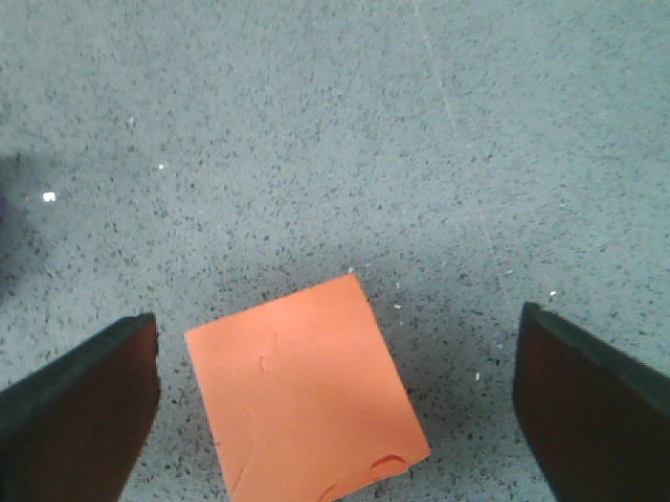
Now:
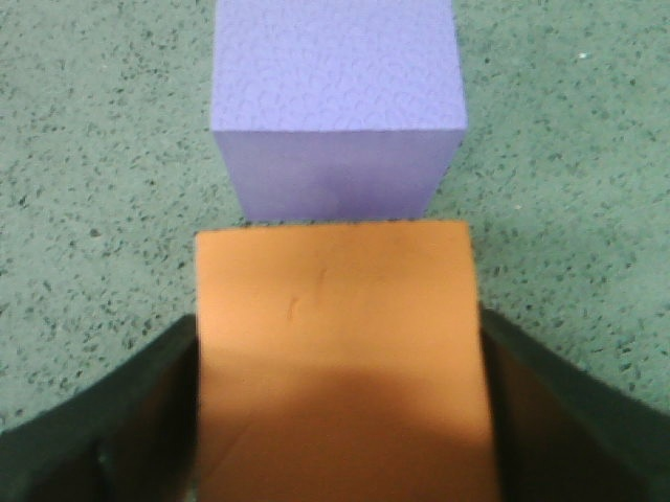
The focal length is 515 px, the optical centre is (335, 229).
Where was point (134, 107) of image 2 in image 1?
out of view
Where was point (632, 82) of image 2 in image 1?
[188, 186]
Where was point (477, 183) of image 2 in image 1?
[43, 283]
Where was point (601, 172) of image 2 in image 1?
[149, 262]
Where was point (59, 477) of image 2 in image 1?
on the gripper
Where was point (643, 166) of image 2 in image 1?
[184, 254]
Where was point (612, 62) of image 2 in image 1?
[175, 171]
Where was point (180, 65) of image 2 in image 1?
out of view
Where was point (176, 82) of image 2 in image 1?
out of view
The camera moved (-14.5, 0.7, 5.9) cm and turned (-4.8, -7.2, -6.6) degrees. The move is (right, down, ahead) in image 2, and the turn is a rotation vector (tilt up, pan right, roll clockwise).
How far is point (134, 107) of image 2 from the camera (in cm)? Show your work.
Same point in image 1: out of view, so can't triangulate
Estimated depth ≈ 18.5 cm
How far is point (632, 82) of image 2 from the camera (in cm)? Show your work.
Same point in image 1: (188, 186)
Lens distortion: small
With the camera's turn undone = (188, 186) rotated by (4.8, 7.2, 6.6) degrees = (263, 131)
Parallax in x = 263 - 632 = -369 px
Pixels from centre = 263 - 335 = -72 px
Depth = (focal length * move right - pixels from centre * move ahead) / parallax = (515 * (-14.5) - (-72) * 5.9) / (-369) = (-7467.5 - (-424.8)) / (-369) = -7042.7 / (-369) = 19.1 cm
